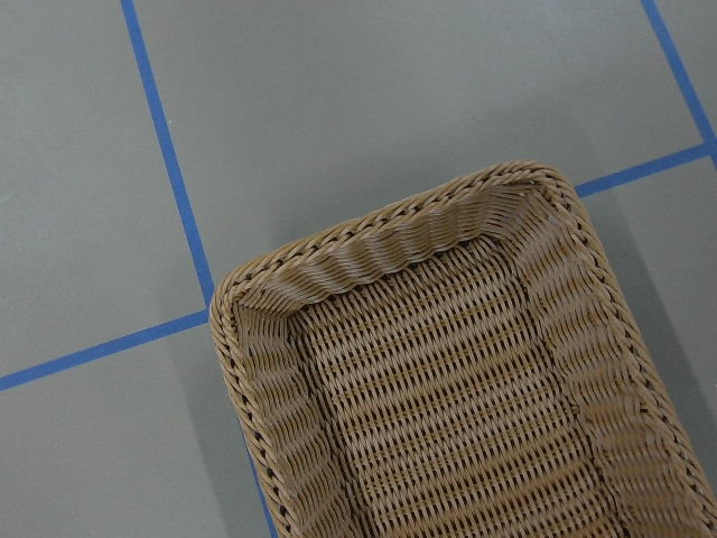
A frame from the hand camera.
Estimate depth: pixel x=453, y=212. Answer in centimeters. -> Estimated at 34.3 centimeters.
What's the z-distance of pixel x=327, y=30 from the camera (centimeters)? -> It's roughly 42.3 centimeters from the lens.
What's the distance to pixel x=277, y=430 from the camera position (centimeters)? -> The camera is 33.0 centimeters from pixel x=277, y=430.
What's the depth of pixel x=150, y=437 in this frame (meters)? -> Maybe 0.381 meters.
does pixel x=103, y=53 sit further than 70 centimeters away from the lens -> no
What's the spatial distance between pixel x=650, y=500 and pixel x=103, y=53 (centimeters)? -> The distance is about 52.0 centimeters.
